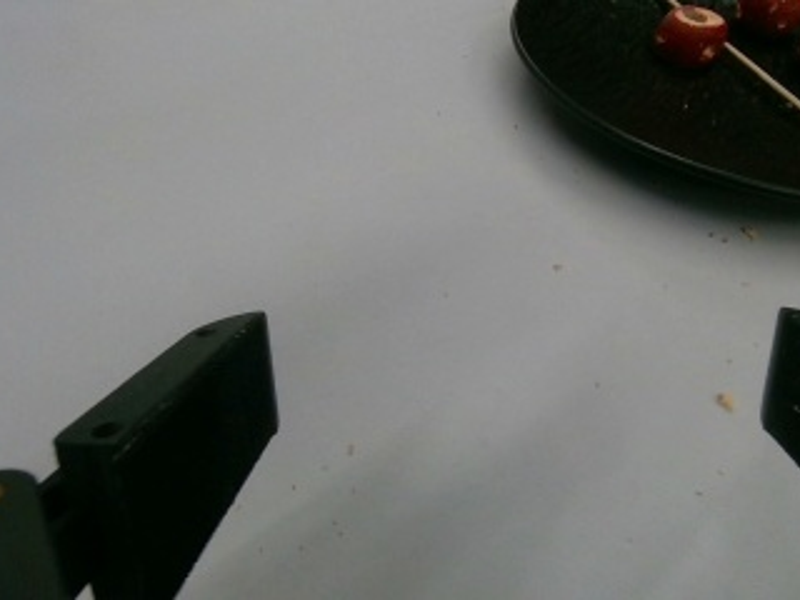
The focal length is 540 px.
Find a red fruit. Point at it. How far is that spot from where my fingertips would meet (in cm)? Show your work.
Where the fingertips would meet: pixel (512, 331), depth ≈ 11.2 cm
Red fruit: pixel (693, 31), depth ≈ 22.7 cm
Ahead = object depth - fingertip depth = 22.7 - 11.2 = 11.5 cm
Right of the fingertips ≈ 8.8 cm
Down from the fingertips ≈ -12.0 cm
Total distance = √(ahead² + right² + down²) = √(11.5² + 8.8² + (-12.0)²) = 18.8 cm
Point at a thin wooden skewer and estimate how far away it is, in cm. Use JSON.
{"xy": [751, 66], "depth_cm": 23.7}
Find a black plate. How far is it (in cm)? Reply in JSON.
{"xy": [706, 121], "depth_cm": 21.1}
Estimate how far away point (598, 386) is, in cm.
14.5
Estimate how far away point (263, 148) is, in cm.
20.4
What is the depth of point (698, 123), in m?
0.209
